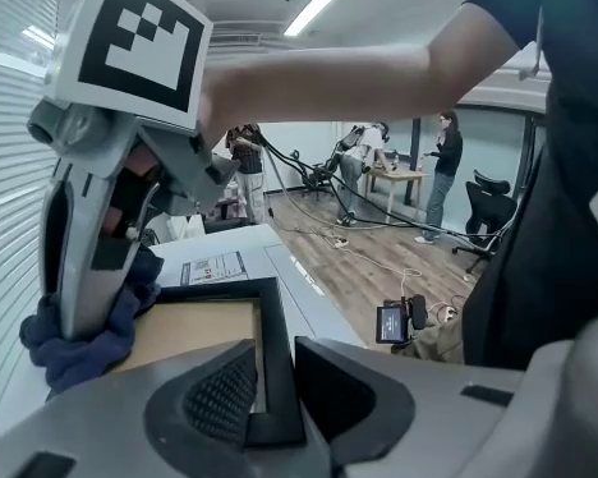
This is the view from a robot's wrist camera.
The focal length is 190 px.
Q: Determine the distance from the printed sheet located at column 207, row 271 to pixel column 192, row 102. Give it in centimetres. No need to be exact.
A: The distance from the printed sheet located at column 207, row 271 to pixel column 192, row 102 is 17 centimetres.
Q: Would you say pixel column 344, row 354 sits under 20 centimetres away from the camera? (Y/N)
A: Y
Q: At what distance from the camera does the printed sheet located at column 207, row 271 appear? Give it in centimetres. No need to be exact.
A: In camera coordinates, the printed sheet located at column 207, row 271 has a depth of 19 centimetres.
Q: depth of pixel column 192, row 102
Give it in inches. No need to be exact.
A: Pixel column 192, row 102 is at a depth of 3 inches.
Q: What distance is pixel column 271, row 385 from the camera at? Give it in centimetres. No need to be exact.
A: In this image, the depth of pixel column 271, row 385 is roughly 10 centimetres.
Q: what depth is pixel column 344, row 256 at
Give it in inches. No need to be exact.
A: Relative to the camera, pixel column 344, row 256 sits at a depth of 78 inches.
